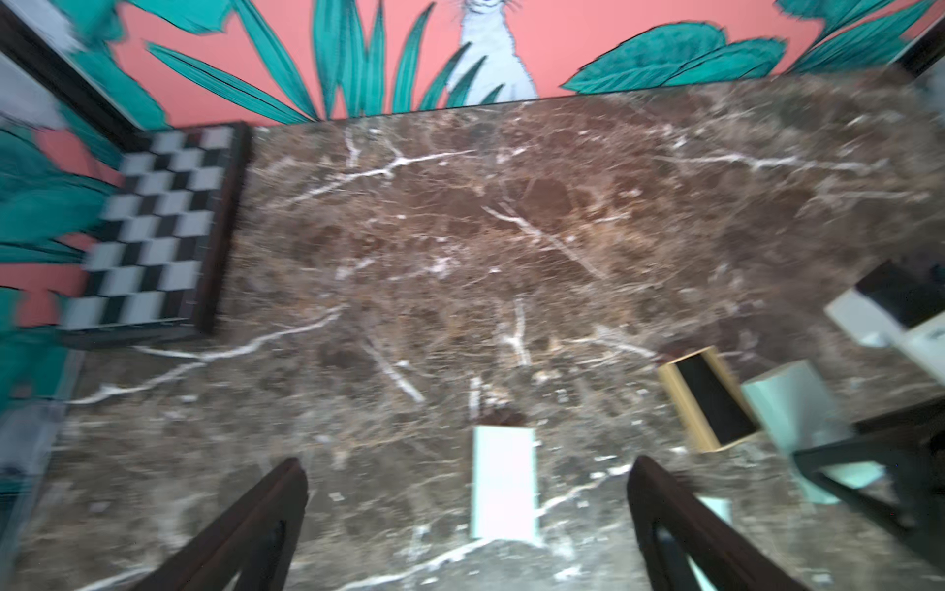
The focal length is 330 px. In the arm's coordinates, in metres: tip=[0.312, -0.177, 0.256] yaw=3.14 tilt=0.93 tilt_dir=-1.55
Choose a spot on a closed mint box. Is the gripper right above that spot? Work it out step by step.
Closed mint box: pixel (503, 480)
Spot straight below the gripper: (472, 467)
Error right in the picture ≈ 0.026 m
Error up in the picture ≈ -0.010 m
Picture right, in the arm's axes = (cos(yaw), sin(yaw)) = (cos(3.14), sin(3.14)) = (-1.000, 0.002)
Picture up, in the arm's axes = (-sin(yaw), cos(yaw)) = (-0.002, -1.000)
Move = error right * picture right + error up * picture up = 0.026 * (-1.000, 0.002) + (-0.010) * (-0.002, -1.000) = (-0.026, 0.010) m
Target = tip + move = (0.312, -0.177) + (-0.026, 0.010) = (0.286, -0.167) m
Length of the move = sqrt((-0.026)^2 + 0.010^2) = 0.028 m
Lined up (within 0.02 m)? 0.028 >= 0.02, so no
